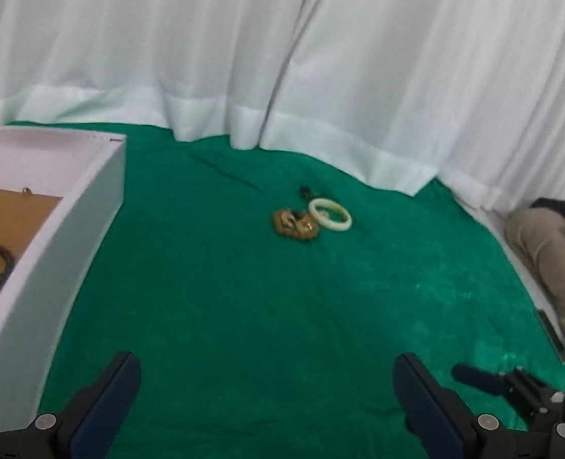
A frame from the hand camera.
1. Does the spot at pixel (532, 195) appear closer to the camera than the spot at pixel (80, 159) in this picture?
No.
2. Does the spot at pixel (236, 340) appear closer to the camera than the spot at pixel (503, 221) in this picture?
Yes.
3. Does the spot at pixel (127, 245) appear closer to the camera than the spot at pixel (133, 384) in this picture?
No.
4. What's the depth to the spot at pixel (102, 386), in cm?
7.4cm.
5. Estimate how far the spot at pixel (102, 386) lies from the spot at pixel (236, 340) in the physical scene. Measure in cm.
22.7cm.
